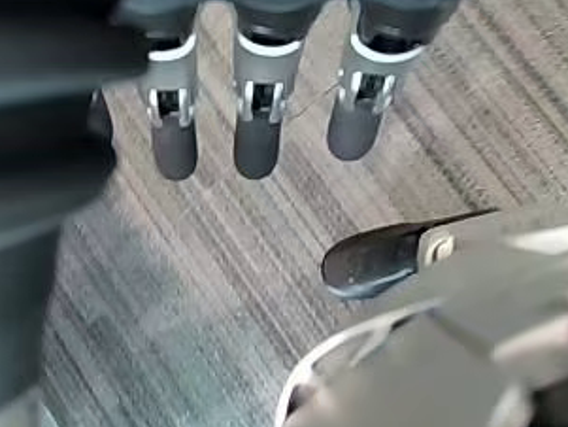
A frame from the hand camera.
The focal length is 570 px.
1. Is the point at (172, 114) out past 40 cm from the camera?
No
2. Can you tell how far the point at (233, 299) is from the camera? Tell me briefly.
Approximately 56.5 cm.
3. How much deeper does the point at (442, 140) sit in the image than the point at (465, 392)? Answer in a sentence.
Depth difference is 46.2 cm.
4. Estimate depth: the point at (533, 140). Tell me briefly.
56.9 cm from the camera.
5. Which one is more distant from the lens: the point at (104, 354) or the point at (423, 420)? Answer in a sentence.
The point at (104, 354) is deeper.
